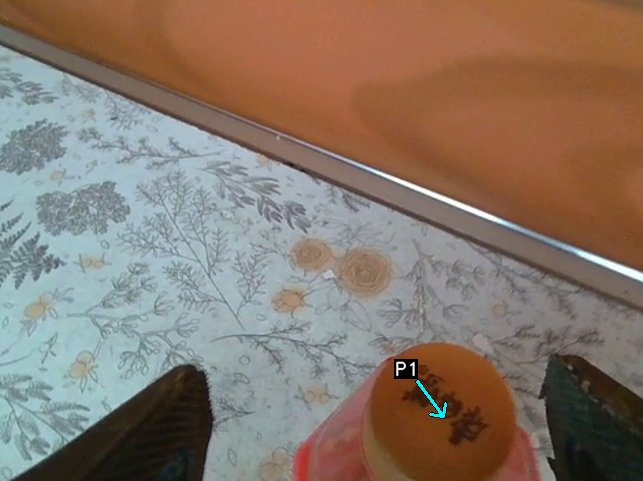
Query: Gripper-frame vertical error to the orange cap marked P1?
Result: Just 10 mm down.
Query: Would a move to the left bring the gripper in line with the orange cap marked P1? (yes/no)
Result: No.
